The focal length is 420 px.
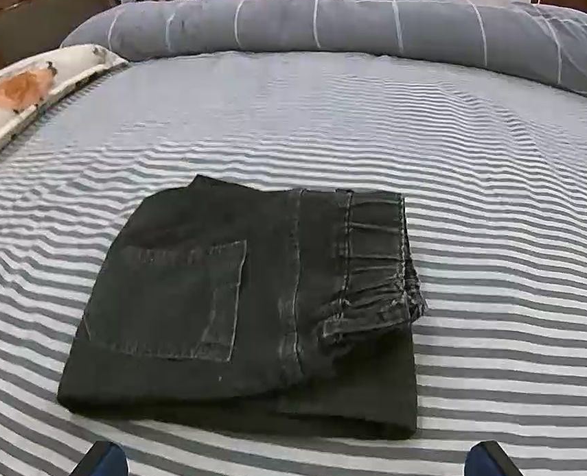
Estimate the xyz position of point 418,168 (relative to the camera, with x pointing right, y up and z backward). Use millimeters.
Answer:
(150, 89, -497)

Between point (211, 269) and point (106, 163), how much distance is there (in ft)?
1.056

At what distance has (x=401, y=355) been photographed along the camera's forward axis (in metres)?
0.275

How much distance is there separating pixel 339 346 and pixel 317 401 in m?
0.039

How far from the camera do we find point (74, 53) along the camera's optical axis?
2.777 feet

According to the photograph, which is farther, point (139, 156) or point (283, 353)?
point (139, 156)

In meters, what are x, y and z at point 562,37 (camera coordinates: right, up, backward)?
(0.637, 0.530, -0.798)

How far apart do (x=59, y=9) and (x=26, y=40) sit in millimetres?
238

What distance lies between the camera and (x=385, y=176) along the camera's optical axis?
0.479m

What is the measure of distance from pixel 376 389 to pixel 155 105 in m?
0.638

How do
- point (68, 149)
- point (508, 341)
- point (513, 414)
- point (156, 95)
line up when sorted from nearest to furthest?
point (513, 414) → point (508, 341) → point (68, 149) → point (156, 95)

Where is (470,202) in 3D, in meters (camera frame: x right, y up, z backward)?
(0.194, 0.045, -0.441)

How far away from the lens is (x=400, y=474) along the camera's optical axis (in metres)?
0.221

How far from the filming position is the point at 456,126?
0.605 m

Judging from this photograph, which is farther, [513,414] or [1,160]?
[1,160]

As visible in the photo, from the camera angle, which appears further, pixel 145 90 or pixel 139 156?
pixel 145 90

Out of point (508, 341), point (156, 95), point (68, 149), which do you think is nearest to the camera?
point (508, 341)

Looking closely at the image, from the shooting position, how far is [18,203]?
0.495 m

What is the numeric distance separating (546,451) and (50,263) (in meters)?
0.478

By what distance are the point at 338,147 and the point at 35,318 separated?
40.4 cm

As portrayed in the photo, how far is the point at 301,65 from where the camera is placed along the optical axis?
33.49 inches

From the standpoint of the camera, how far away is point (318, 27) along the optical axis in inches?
36.22

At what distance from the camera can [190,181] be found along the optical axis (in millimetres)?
489
